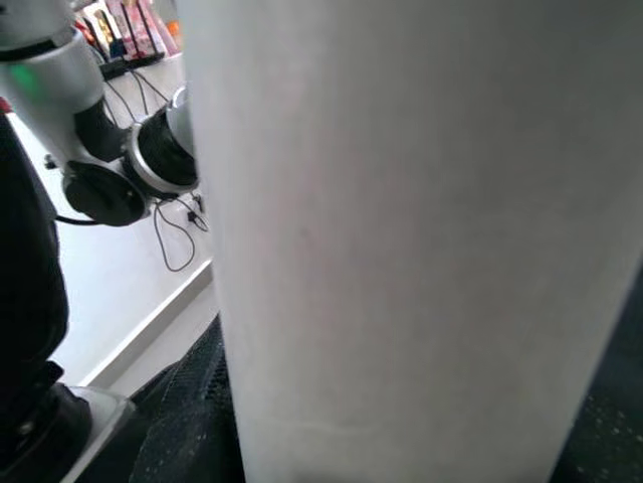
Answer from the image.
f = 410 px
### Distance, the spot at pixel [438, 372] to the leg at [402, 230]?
Around 21 millimetres, point to point.

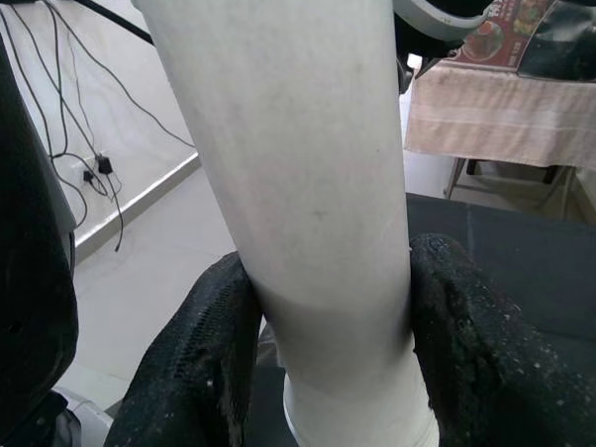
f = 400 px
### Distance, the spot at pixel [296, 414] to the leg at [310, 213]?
Around 64 millimetres, point to point.

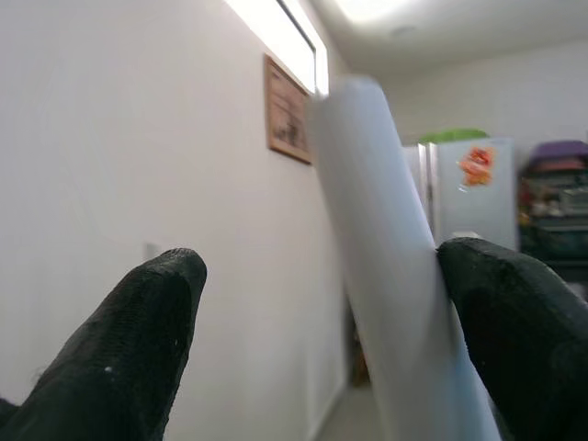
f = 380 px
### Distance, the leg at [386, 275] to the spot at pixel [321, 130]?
Around 41 millimetres, point to point.

